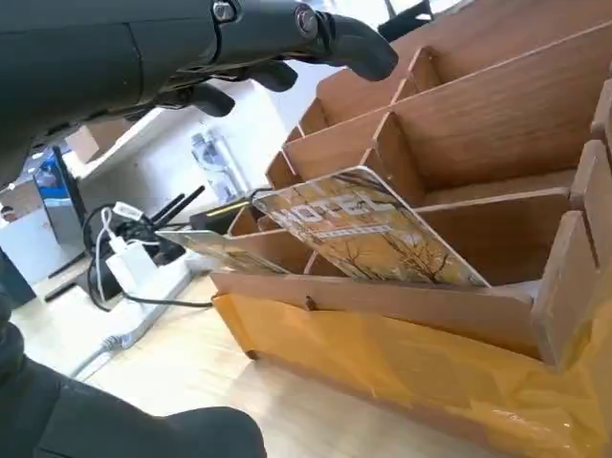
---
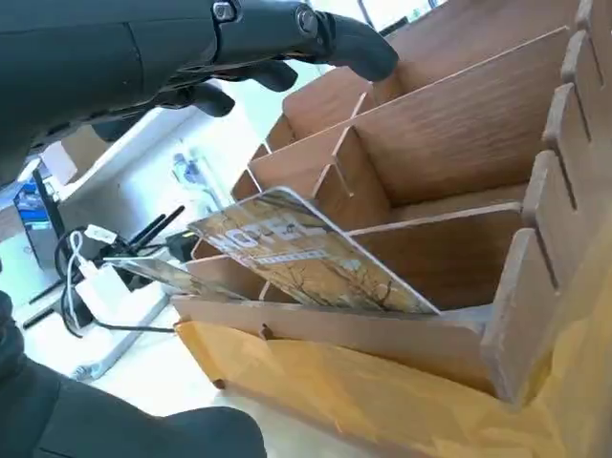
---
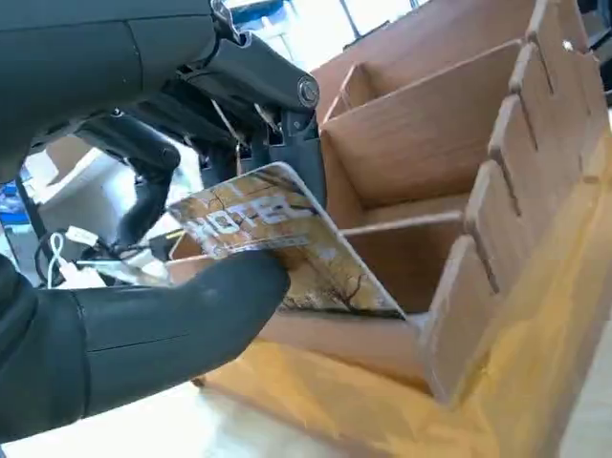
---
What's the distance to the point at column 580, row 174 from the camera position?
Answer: 6.3 inches.
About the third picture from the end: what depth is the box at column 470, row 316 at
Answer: 4.3 inches.
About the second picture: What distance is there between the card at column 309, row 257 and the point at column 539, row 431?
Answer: 2.5 inches.
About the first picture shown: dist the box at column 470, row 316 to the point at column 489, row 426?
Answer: 2.0 inches.
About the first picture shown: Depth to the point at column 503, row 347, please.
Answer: 4.3 inches.
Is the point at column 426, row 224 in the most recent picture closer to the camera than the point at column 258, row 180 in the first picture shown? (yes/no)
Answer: Yes.
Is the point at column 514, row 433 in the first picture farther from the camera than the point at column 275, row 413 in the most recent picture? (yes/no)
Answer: No.
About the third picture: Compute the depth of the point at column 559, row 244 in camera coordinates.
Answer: 5.4 inches.
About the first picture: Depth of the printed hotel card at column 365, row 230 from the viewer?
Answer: 4.4 inches.
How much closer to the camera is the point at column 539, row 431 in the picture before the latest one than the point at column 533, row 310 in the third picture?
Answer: 1.2 inches.
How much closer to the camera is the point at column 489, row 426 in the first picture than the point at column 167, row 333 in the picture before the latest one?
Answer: 10.6 inches.
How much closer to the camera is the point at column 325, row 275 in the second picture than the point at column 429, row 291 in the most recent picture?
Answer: 0.9 inches.
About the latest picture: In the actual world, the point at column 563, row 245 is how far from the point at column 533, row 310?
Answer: 1.4 inches.
